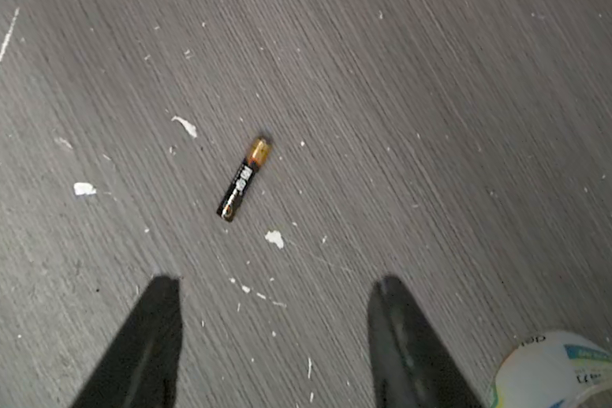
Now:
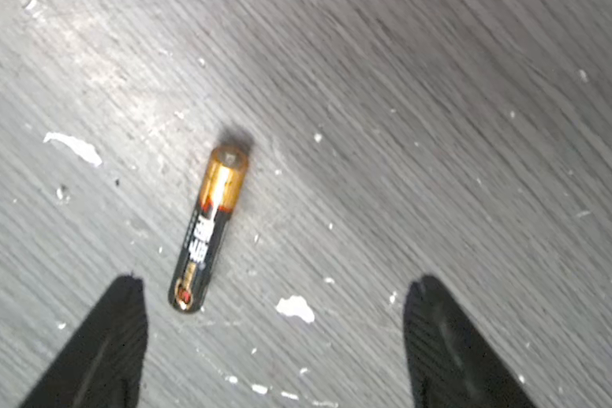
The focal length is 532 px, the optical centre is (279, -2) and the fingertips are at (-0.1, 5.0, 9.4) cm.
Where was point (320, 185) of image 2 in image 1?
[299, 168]
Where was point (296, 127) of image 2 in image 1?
[294, 137]
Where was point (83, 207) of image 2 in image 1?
[180, 160]
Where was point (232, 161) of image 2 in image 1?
[265, 142]
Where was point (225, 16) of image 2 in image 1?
[272, 77]
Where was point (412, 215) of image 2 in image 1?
[339, 192]
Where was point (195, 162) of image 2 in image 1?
[243, 144]
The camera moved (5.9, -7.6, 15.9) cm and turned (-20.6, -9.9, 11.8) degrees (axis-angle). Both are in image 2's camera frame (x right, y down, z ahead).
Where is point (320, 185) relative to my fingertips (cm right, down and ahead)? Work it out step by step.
Same point in image 1: (299, 168)
Lens distortion: small
Corrected for the turn = (299, 168) rotated by (20.6, 9.9, -11.8) degrees = (404, -43)
Shift in y = -43 - 185 = -228 px
Pixels from centre = -43 - (-2) = -41 px
Depth = (focal length * move down - pixels from centre * move ahead) / shift = (532 * (-7.6) - (-41) * 15.9) / (-228) = (-4043.2 - (-651.9)) / (-228) = -3391.3 / (-228) = 14.9 cm
Right of the camera ≈ 1.2 cm
Down from the camera ≈ 4.9 cm
From the fingertips = (right, down, depth) - fingertips = (1.2, 4.9, 14.9) - (-0.1, 5.0, 9.4) = (1.3, -0.1, 5.5) cm
Between the fingers? no
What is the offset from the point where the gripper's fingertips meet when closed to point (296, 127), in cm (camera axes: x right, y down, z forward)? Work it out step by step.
Same point in image 1: (294, 137)
Lens distortion: small
Corrected for the turn = (294, 137) rotated by (20.6, 9.9, -11.8) degrees = (395, -71)
Shift in y = -71 - 127 = -198 px
Pixels from centre = -71 - (-2) = -69 px
Depth = (focal length * move down - pixels from centre * move ahead) / shift = (532 * (-7.6) - (-69) * 15.9) / (-198) = (-4043.2 - (-1097.1)) / (-198) = -2946.1 / (-198) = 14.9 cm
Right of the camera ≈ 0.5 cm
Down from the camera ≈ 3.4 cm
From the fingertips = (right, down, depth) - fingertips = (0.5, 3.4, 14.9) - (-0.1, 5.0, 9.4) = (0.6, -1.6, 5.5) cm
Between the fingers? no
